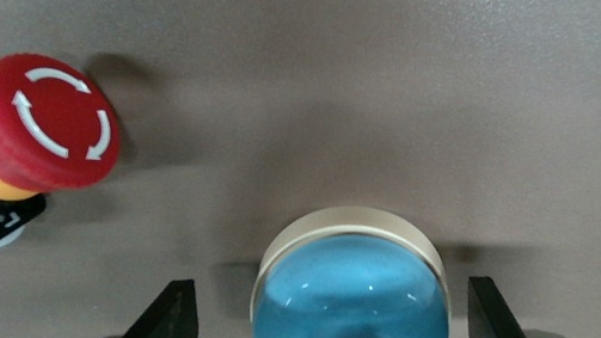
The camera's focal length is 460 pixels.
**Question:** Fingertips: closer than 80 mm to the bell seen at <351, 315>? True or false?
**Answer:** true

